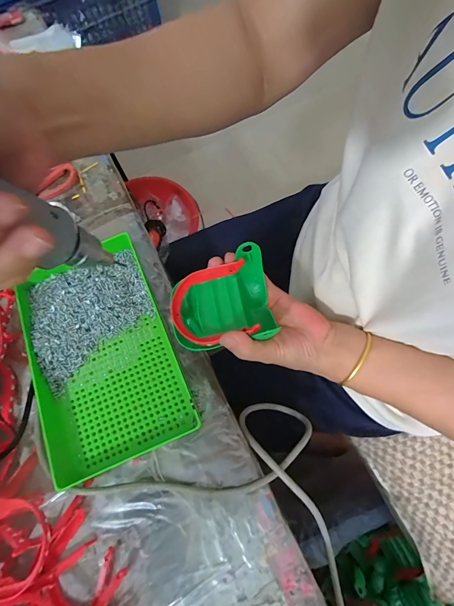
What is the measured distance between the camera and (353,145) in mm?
271

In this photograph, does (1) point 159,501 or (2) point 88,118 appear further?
(1) point 159,501

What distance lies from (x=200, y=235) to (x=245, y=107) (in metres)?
0.298

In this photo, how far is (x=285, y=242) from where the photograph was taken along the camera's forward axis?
53.2cm

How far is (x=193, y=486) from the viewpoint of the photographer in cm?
32.5

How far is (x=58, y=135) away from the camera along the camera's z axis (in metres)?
0.190

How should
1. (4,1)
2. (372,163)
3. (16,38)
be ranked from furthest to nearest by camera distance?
(4,1)
(16,38)
(372,163)

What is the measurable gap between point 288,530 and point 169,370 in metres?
0.197

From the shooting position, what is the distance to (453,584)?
43.1 centimetres

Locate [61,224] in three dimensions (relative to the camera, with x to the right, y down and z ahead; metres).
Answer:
(-0.085, -0.040, 0.165)

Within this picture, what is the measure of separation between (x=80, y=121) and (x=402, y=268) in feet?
0.795

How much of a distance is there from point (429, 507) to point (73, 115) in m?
0.597

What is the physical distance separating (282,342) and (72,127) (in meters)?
0.234

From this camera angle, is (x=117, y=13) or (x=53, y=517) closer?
(x=53, y=517)

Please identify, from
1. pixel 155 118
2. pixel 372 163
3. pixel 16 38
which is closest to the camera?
pixel 372 163

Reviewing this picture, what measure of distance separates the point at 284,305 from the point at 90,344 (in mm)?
227

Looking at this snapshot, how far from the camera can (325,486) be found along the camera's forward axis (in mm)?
663

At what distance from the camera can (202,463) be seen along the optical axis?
334 mm

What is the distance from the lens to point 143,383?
35.7cm

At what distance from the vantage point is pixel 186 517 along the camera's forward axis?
0.317m

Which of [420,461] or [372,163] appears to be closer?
[372,163]

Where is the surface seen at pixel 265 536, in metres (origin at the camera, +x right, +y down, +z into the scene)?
(0.037, 0.225, 0.309)

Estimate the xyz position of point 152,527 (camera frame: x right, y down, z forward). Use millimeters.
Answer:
(-73, 221, 315)
